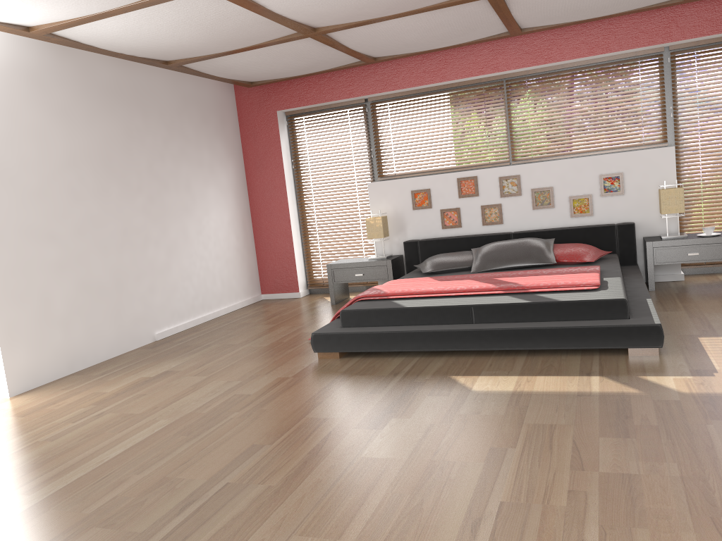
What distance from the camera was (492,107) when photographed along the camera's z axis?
632 centimetres

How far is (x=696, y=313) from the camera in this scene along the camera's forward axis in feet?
14.4

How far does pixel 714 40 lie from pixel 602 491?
4.92 meters

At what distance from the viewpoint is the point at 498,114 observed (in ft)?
20.5

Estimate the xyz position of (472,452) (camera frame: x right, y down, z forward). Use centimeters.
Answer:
(45, 74, 254)

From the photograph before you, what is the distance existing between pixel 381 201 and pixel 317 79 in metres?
1.48

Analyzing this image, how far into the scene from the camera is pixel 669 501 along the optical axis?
6.60 feet

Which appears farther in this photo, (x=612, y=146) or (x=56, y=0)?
(x=612, y=146)

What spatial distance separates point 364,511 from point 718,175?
16.5 ft

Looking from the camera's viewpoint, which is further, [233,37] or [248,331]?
[248,331]

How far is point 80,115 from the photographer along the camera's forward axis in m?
4.92

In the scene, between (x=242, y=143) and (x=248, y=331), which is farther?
(x=242, y=143)

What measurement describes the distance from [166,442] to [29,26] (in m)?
2.86

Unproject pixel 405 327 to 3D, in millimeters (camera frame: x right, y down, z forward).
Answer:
(295, 378, 4113)

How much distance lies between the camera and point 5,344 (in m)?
4.19

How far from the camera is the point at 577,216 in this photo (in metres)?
5.86

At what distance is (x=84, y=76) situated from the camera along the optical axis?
499cm

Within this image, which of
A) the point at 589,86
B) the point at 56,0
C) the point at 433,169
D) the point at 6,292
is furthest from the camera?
the point at 433,169

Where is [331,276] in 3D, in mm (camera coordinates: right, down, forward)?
(-306, 61, 6375)

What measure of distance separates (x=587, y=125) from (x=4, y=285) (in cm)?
511

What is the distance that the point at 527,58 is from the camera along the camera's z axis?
5.91 meters

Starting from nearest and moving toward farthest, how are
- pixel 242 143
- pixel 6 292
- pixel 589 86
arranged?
1. pixel 6 292
2. pixel 589 86
3. pixel 242 143

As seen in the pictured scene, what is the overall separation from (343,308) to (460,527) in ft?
9.16
